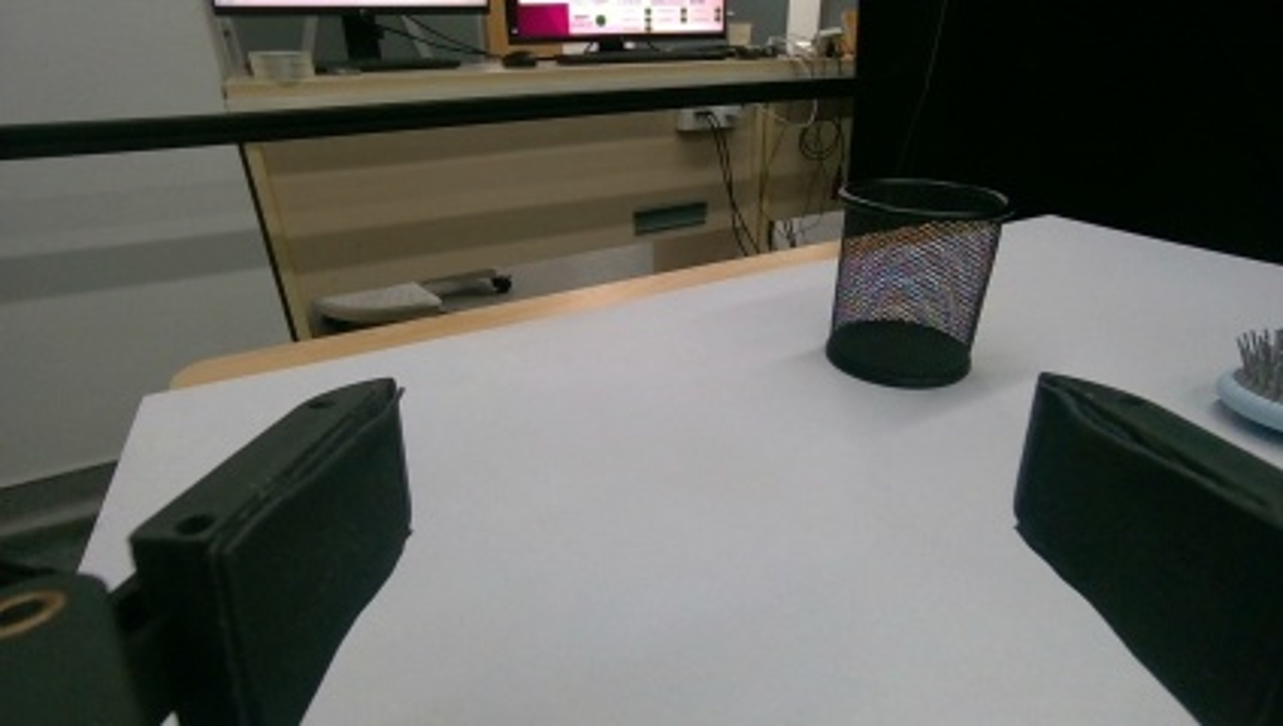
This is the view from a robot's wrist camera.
### Does moving the cup to the image centre require decreasing its x-coordinate?
yes

### Placing a thin print of this photo face up on a lightbox and looking down, which side would the cup appear on: right or left?
right

